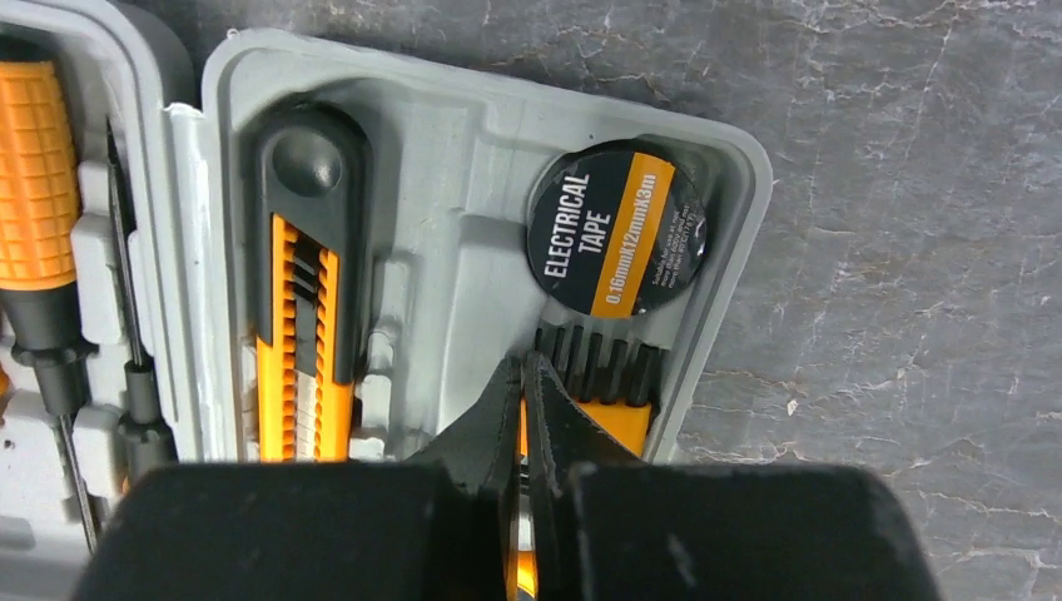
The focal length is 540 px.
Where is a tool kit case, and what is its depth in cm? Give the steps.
Location: (458, 143)
Opposite edges: (75, 257), (770, 186)
Apparent span = √((770 - 75)² + (257 - 186)²) = 699 px
Actual span ≈ 16.4 cm
Distance from the camera = focal length · actual span / apparent span = 540 · 16.4 / 699 = 12.7 cm
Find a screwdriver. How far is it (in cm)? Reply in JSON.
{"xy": [38, 182], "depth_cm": 12.0}
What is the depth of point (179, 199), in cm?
12.0
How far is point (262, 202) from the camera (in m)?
0.12
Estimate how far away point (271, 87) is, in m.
0.11
